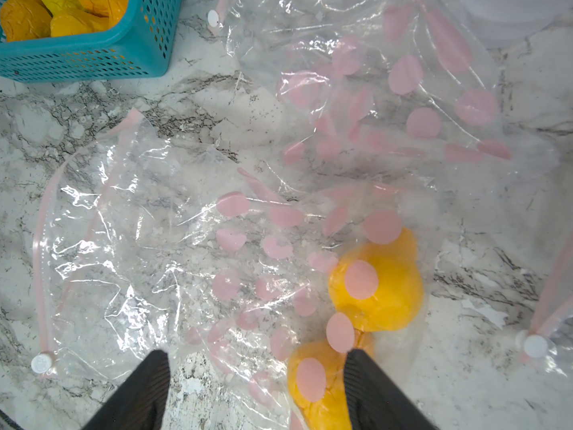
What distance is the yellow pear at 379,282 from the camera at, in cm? 19.9 centimetres.
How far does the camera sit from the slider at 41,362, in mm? 197 millimetres.
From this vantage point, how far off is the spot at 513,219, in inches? 10.3 inches.
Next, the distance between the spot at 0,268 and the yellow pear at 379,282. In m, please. 0.494 metres.
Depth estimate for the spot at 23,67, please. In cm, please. 31.4 centimetres.
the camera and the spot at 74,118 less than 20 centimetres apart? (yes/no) No.
